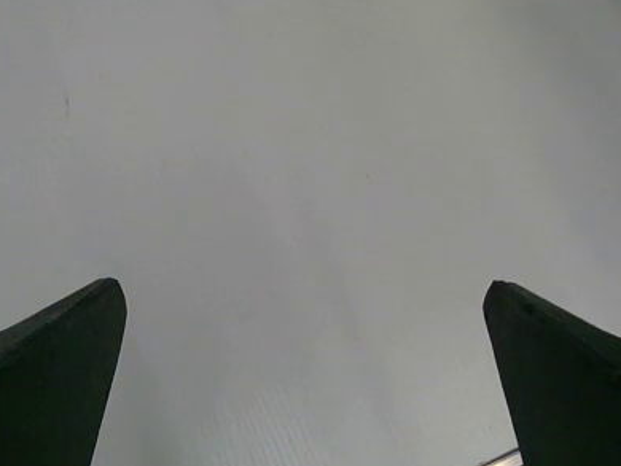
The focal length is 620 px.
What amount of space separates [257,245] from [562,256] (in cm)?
24.3

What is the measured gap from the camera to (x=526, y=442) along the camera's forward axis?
0.12 metres

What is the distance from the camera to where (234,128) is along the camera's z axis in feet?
1.48

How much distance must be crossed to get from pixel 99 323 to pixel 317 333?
0.940 feet

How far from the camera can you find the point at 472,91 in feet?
1.73

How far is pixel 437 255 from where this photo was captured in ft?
1.50

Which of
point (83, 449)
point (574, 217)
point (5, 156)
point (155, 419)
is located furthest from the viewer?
point (574, 217)

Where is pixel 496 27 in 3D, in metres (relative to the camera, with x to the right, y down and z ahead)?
(0.172, -0.190, 0.566)

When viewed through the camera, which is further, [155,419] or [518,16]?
[518,16]

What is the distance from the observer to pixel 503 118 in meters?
0.52

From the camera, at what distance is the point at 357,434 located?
391 millimetres

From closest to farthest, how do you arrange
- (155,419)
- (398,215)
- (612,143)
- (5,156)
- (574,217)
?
(155,419)
(5,156)
(398,215)
(574,217)
(612,143)

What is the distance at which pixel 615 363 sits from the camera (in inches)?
3.66

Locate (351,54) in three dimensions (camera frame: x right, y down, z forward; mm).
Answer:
(34, -147, 508)

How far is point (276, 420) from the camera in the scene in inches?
15.04

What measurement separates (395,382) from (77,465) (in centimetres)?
31.3

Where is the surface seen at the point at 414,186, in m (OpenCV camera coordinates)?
(0.080, -0.035, 0.474)

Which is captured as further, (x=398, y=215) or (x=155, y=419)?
(x=398, y=215)

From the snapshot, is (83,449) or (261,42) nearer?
(83,449)

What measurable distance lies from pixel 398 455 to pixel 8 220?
0.28 metres

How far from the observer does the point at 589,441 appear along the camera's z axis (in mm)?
97

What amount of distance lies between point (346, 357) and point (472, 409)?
0.306ft

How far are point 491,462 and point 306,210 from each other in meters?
0.21
